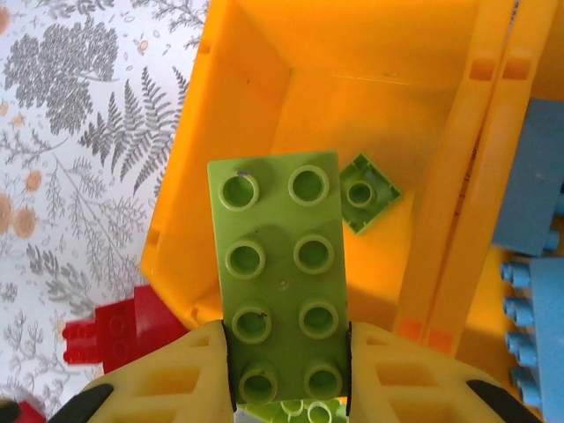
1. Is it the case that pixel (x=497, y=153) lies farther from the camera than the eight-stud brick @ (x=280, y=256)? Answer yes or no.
Yes.
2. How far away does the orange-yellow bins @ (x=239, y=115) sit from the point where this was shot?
18 cm.
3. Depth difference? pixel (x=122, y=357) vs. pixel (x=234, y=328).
15 cm.
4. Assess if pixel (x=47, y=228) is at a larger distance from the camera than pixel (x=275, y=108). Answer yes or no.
Yes.
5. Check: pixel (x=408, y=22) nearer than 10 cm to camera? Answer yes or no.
No.
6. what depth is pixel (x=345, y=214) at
18 cm.
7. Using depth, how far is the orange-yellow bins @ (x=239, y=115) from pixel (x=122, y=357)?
18 cm.
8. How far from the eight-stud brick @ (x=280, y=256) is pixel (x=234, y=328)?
2 cm.
